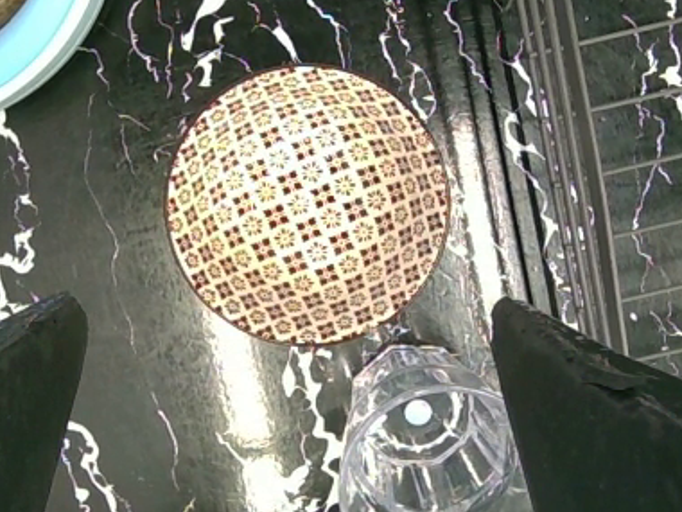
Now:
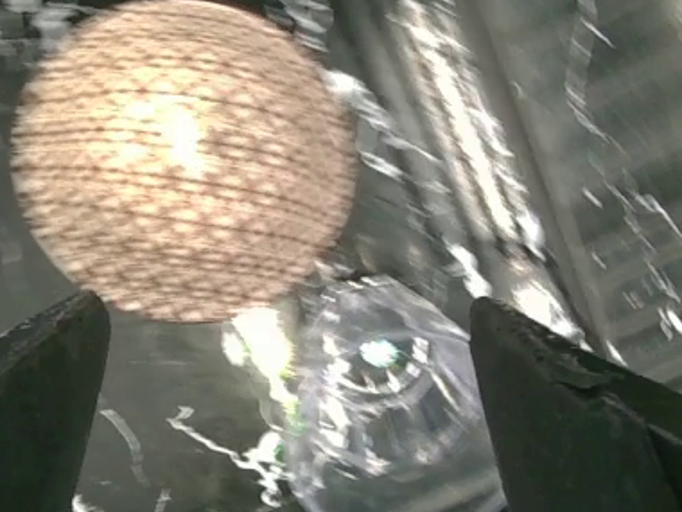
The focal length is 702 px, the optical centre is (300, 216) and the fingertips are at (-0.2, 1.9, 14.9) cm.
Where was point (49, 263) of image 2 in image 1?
[142, 268]
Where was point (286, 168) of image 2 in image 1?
[375, 227]
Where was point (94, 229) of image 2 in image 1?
[211, 244]
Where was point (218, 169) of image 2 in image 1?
[320, 218]
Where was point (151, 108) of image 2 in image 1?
[281, 155]
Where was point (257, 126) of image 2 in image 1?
[361, 187]
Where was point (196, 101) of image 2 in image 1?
[318, 156]
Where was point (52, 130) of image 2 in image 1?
[204, 153]
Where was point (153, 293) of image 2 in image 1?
[245, 311]
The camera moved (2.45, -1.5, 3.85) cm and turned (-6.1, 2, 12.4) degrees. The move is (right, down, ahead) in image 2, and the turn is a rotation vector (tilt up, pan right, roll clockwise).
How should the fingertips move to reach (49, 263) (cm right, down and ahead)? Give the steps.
Same point in image 1: (142, 268)
Lens distortion: small
With the camera's turn undone = (142, 268) rotated by (6.1, -2, -12.4) degrees = (124, 229)
Shift in x = 124 − 49 = 75 px
Pixels from centre = 124 − 300 = -176 px
Depth = (focal length × move right − pixels from centre × move ahead) / shift = (702 × 2.45 − (-176) × 3.85) / 75 = (1719.9 − (-677.6)) / 75 = 2397.5 / 75 = 32.0 cm
Right of the camera = (x − centre x) × depth / focal length = (49 − 300) × 32.0 / 702 = -11.4 cm
Down from the camera = (y − centre y) × depth / focal length = (263 − 216) × 32.0 / 702 = 2.1 cm
Offset = (right, down, depth) − fingertips = (-11.4, 2.1, 32.0) − (-0.2, 1.9, 14.9) = (-11.2, 0.2, 17.1) cm
Between the fingers? no
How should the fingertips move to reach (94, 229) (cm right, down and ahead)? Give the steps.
Same point in image 1: (211, 244)
Lens distortion: small
With the camera's turn undone = (211, 244) rotated by (6.1, -2, -12.4) degrees = (186, 191)
Shift in x = 186 − 94 = 92 px
Pixels from centre = 186 − 300 = -114 px
Depth = (focal length × move right − pixels from centre × move ahead) / shift = (702 × 2.45 − (-114) × 3.85) / 92 = (1719.9 − (-438.9)) / 92 = 2158.8 / 92 = 23.5 cm
Right of the camera = (x − centre x) × depth / focal length = (94 − 300) × 23.5 / 702 = -6.9 cm
Down from the camera = (y − centre y) × depth / focal length = (229 − 216) × 23.5 / 702 = 0.4 cm
Offset = (right, down, depth) − fingertips = (-6.9, 0.4, 23.5) − (-0.2, 1.9, 14.9) = (-6.7, -1.5, 8.6) cm
Between the fingers? no
